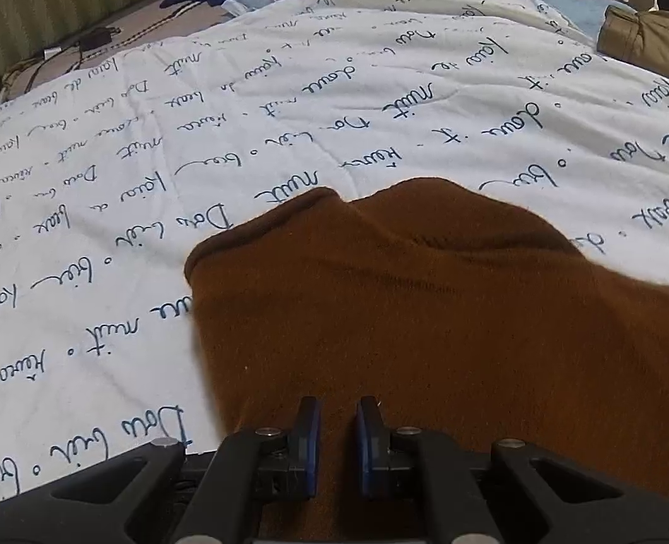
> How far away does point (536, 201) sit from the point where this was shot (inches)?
10.3 in
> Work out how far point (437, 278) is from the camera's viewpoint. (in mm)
211 mm
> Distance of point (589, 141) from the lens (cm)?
29.3 cm
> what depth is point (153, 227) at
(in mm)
287 mm
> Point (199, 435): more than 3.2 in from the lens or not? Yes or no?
yes
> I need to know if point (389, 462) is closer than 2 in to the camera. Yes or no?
no
